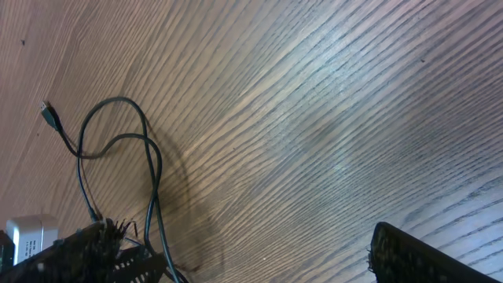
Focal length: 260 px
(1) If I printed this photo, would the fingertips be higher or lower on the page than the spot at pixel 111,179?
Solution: Lower.
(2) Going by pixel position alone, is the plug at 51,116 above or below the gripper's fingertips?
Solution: Above.
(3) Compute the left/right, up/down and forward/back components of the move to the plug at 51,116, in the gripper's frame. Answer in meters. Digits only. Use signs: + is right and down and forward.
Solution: [-0.298, 0.053, 0.284]
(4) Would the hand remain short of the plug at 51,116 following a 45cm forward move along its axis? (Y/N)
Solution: N.
